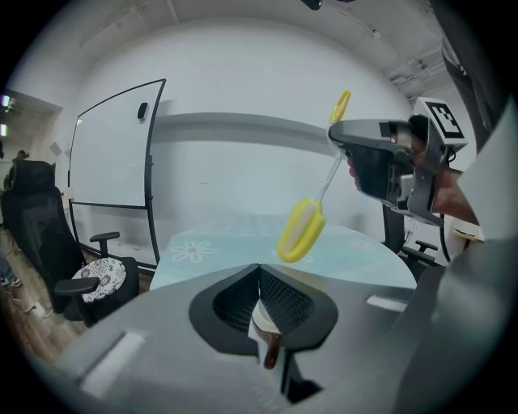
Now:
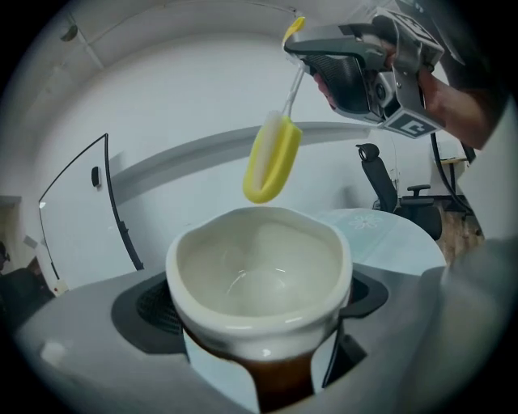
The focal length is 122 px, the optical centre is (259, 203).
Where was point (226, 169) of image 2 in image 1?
[258, 149]
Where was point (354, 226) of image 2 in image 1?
[350, 245]
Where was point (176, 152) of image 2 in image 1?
[222, 117]
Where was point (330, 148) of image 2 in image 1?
hidden
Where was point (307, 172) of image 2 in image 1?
[330, 184]
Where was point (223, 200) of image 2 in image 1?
[245, 175]
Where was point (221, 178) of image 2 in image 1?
[251, 155]
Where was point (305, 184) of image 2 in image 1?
[324, 194]
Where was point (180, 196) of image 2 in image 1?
[208, 156]
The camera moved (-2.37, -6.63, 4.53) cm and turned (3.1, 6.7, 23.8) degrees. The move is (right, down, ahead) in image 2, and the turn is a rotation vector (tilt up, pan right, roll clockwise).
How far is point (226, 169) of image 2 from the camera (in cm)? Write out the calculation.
Match in image 1: (258, 149)
Lens distortion: small
Corrected for the turn = (258, 149) rotated by (-3.1, -6.7, -23.8) degrees = (224, 164)
Disparity in y = 164 − 169 = -5 px, too small to triangulate
Depth ≈ 95.9 cm
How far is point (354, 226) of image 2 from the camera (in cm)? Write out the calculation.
Match in image 1: (350, 245)
Lens distortion: too large to triangulate
Depth ≈ 50.1 cm
